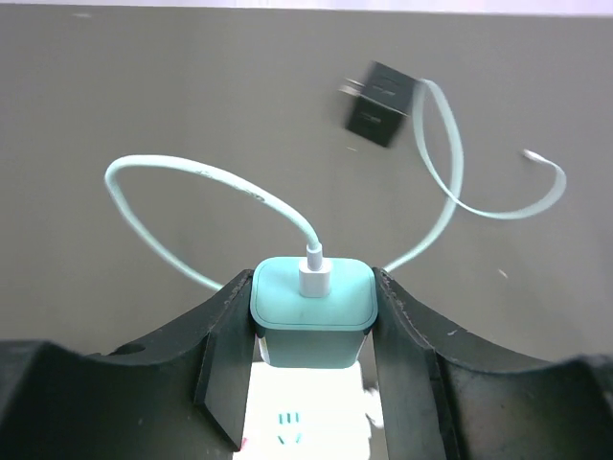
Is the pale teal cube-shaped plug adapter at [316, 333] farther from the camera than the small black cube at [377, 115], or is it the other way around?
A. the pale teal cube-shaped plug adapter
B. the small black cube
B
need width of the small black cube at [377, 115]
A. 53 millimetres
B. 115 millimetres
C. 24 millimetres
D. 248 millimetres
A
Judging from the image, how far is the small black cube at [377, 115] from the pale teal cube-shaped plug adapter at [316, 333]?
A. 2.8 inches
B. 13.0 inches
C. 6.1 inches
B
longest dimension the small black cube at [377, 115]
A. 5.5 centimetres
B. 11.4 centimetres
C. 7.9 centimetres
C
